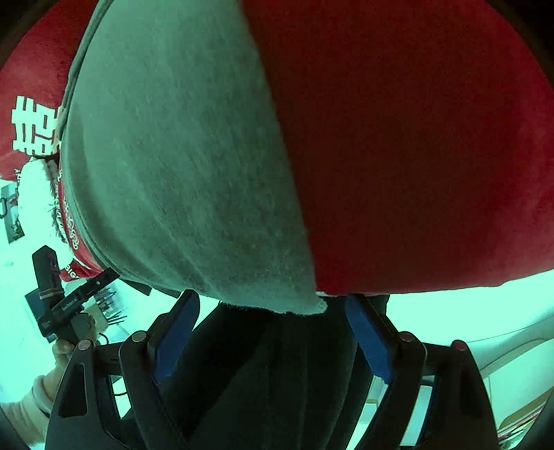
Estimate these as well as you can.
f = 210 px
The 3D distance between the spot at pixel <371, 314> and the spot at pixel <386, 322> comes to 1.0 centimetres.
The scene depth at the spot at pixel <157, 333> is 7.7 centimetres.
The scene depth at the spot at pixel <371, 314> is 9.0 centimetres.
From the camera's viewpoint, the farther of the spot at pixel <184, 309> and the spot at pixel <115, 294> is the spot at pixel <115, 294>.
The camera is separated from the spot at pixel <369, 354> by 8.4 centimetres.
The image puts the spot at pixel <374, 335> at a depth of 8.0 centimetres.
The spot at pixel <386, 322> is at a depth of 8.2 centimetres.
